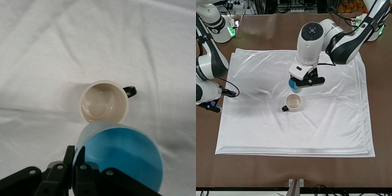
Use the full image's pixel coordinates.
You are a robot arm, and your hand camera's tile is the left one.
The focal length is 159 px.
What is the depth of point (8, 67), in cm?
36.2
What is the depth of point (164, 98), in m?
0.392
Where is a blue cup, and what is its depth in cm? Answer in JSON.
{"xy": [119, 155], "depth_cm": 19.5}
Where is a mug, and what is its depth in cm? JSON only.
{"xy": [104, 102], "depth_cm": 38.0}
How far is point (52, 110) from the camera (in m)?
0.377
